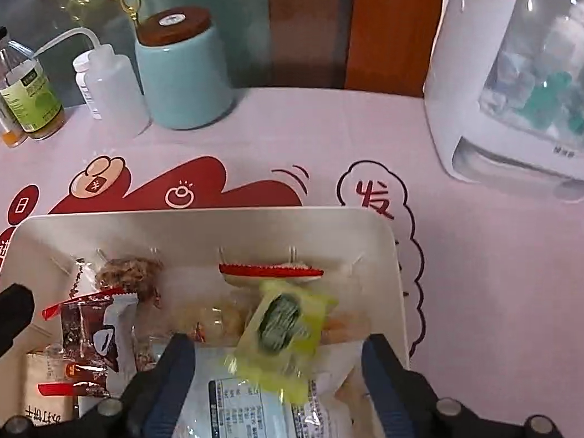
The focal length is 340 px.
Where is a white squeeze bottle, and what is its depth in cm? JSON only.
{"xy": [111, 82], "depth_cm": 33.1}
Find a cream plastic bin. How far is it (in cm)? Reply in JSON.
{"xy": [333, 238], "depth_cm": 26.4}
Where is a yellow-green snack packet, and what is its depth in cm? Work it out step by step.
Pixel: (275, 351)
Edges: (246, 326), (315, 351)
Apparent size = √((315 - 246)² + (351 - 326)²) = 73 px
Actual size ≈ 4.2 cm
Distance = focal length × actual size / apparent size = 340 × 4.2 / 73 = 19.6 cm
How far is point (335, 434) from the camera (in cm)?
17.1
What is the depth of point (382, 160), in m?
0.370
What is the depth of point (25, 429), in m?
0.060
